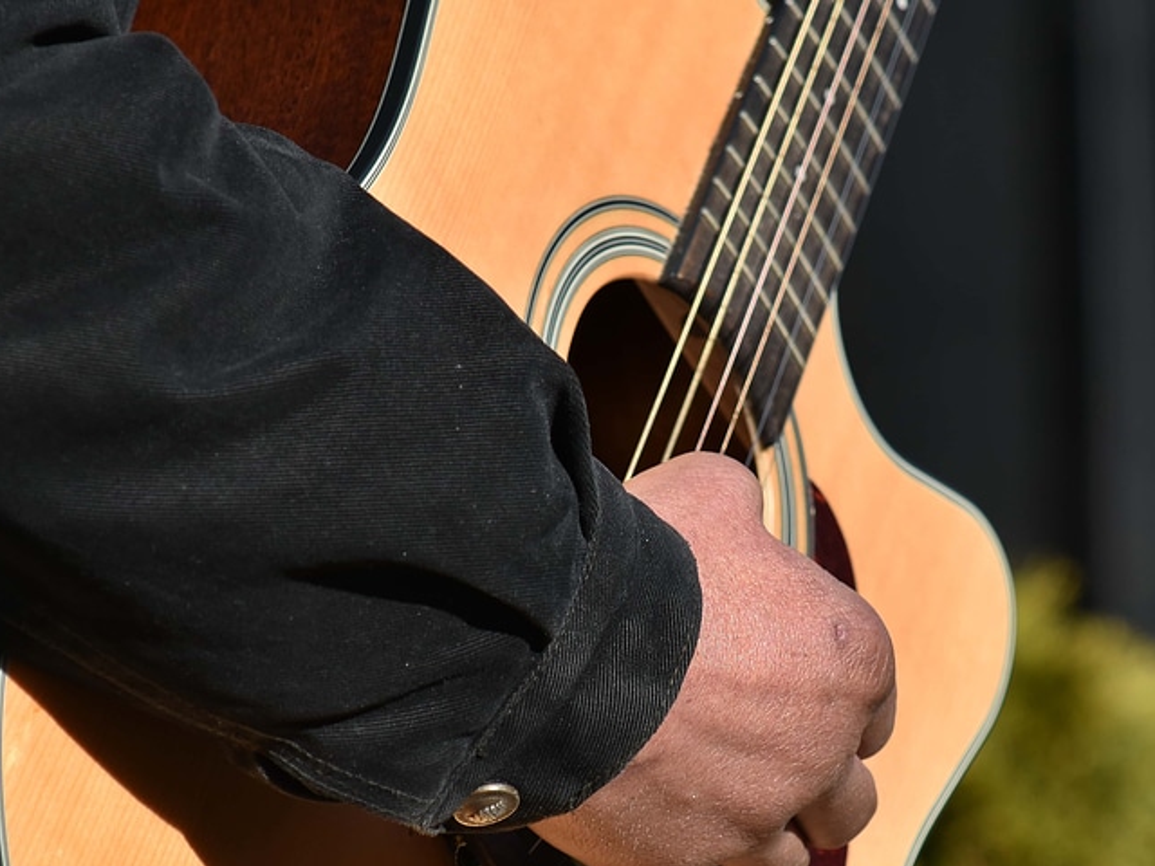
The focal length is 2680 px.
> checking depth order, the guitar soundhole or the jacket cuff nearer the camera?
The jacket cuff
